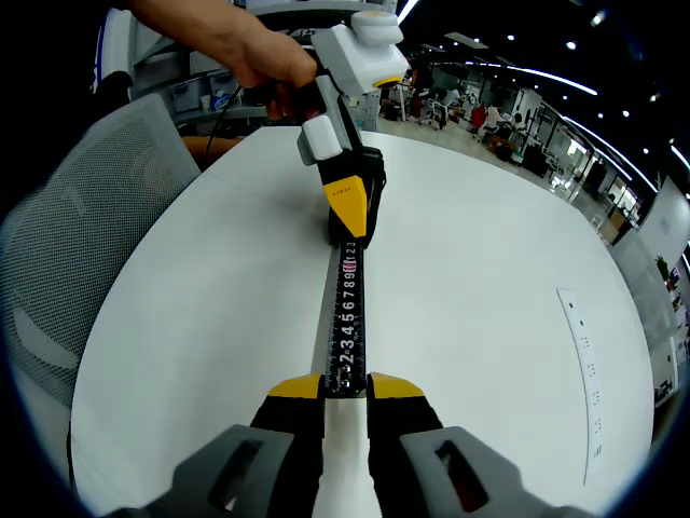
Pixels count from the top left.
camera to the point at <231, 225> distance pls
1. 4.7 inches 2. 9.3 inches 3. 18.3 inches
2.
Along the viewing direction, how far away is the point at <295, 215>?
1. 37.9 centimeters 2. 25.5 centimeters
2.
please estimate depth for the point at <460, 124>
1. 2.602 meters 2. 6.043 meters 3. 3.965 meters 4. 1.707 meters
3.
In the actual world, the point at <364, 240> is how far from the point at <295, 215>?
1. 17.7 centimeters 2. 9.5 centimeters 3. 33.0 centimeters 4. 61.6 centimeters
2.
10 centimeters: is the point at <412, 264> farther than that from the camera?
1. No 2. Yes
2.
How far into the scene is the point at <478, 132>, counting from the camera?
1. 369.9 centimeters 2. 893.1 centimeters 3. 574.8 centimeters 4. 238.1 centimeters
1.
